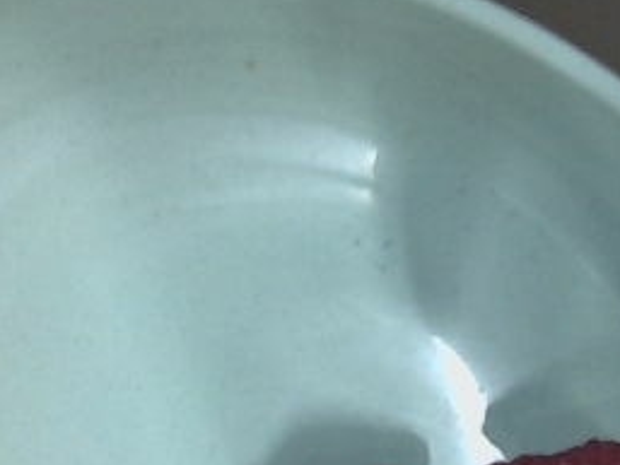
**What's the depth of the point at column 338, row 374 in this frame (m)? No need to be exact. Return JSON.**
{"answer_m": 0.19}

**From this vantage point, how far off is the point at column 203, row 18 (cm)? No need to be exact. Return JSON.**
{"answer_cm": 16}

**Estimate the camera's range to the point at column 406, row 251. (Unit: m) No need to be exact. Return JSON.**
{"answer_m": 0.17}

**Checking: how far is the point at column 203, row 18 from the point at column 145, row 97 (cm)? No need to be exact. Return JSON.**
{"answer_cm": 2}

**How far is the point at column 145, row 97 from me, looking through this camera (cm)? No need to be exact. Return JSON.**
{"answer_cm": 17}

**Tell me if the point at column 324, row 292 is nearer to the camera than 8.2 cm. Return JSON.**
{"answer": false}

